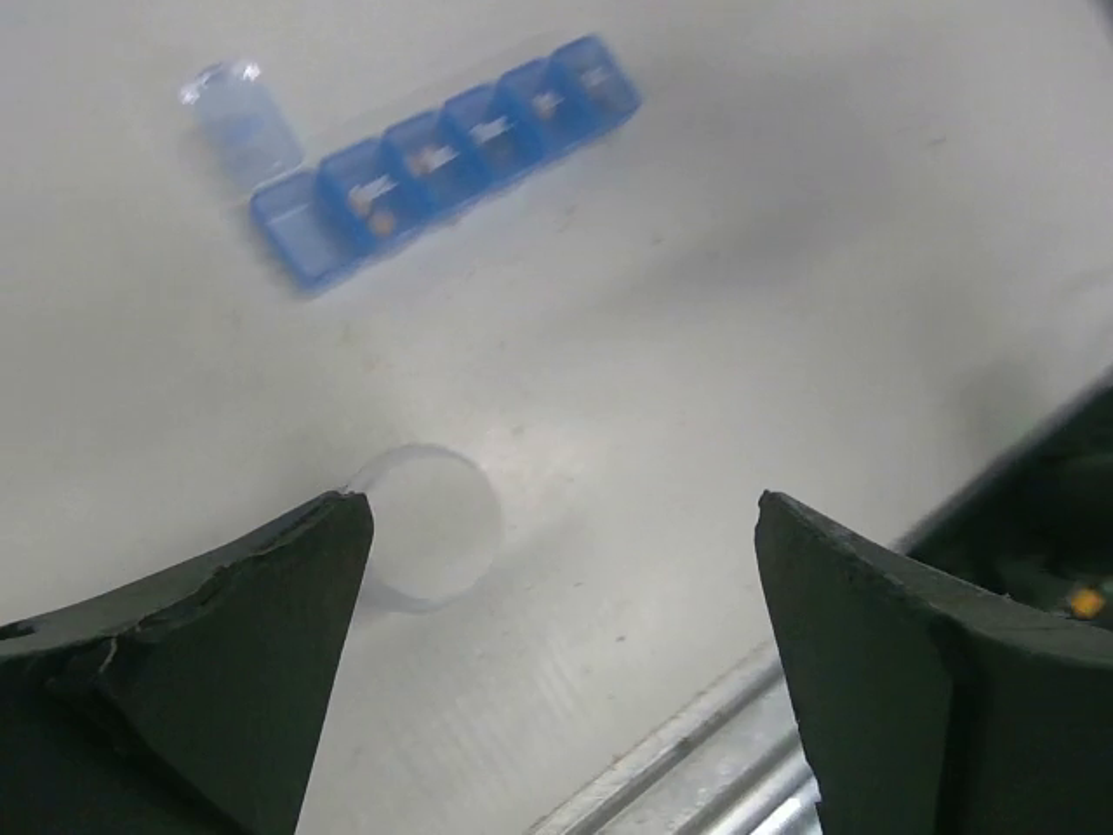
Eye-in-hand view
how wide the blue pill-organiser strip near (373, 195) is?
40 mm wide.
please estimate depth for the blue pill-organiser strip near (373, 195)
258 mm.
